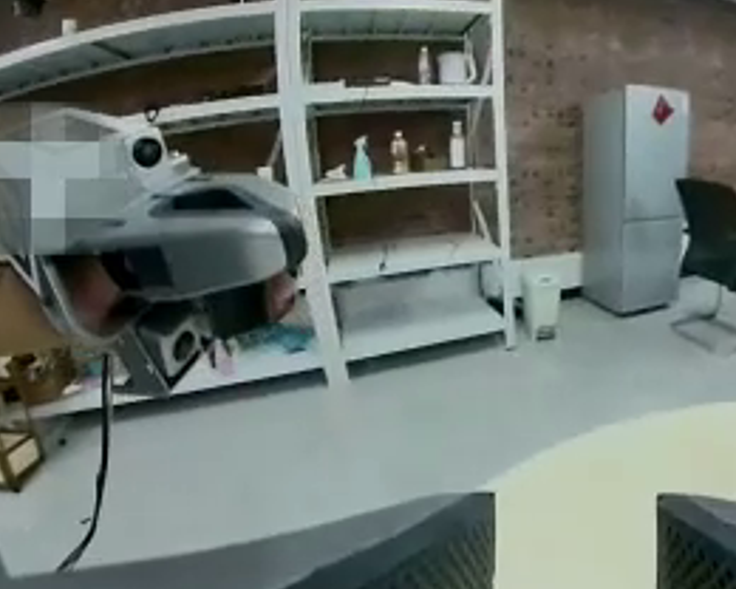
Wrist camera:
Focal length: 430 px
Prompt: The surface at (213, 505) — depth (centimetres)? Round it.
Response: approximately 180 cm

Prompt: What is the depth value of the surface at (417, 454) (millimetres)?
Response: approximately 1830 mm

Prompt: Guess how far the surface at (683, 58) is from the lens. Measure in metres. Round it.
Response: approximately 2.57 m

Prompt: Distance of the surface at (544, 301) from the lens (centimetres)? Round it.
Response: approximately 245 cm

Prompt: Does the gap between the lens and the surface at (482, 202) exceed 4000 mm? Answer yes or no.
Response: no

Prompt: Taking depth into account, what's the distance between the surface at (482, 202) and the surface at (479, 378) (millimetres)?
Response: approximately 1230 mm

